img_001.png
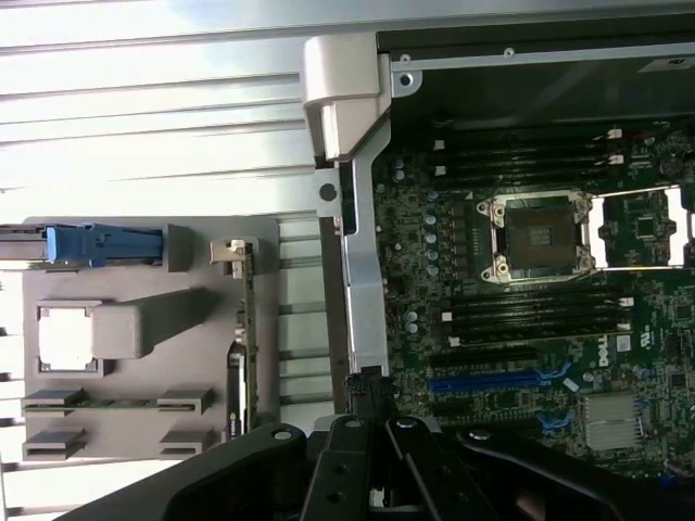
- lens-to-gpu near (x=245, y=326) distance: 11.3 inches
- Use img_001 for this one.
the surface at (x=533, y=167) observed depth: 13.8 inches
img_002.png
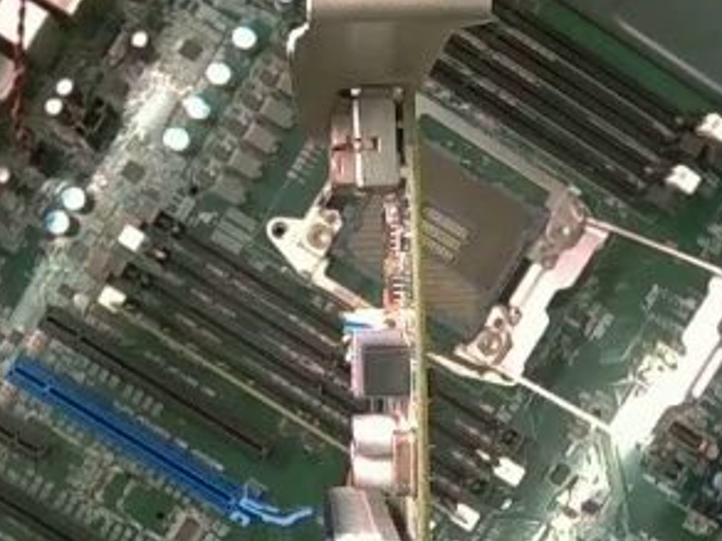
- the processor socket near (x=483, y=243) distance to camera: 13.4 inches
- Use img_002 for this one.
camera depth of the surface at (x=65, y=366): 13.0 inches
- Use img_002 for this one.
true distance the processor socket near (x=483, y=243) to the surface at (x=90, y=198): 5.4 inches
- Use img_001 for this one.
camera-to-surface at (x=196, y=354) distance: 14.4 inches
